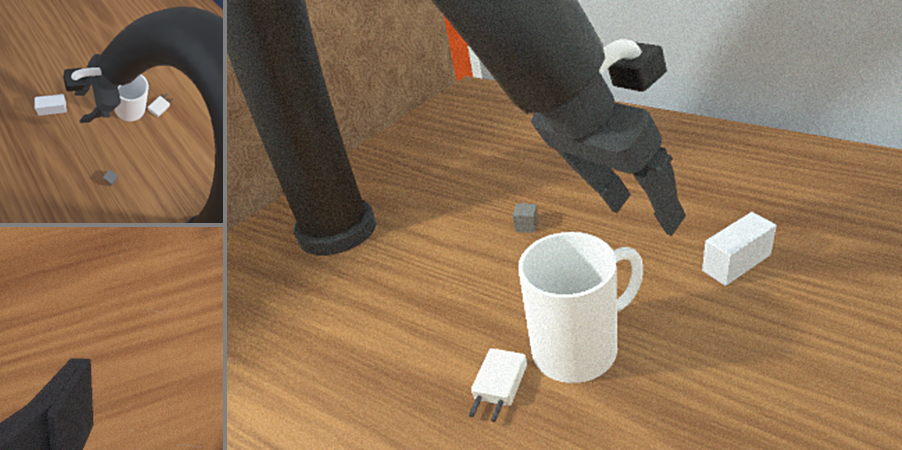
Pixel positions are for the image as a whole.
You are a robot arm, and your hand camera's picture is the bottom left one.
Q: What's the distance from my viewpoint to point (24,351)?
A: 20.6 cm.
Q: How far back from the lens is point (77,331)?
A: 20.5 cm.
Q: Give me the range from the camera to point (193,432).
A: 19.5 cm.
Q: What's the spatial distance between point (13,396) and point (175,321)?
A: 9.1 cm.
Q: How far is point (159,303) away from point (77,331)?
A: 4.6 cm.
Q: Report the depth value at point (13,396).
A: 20.4 cm.
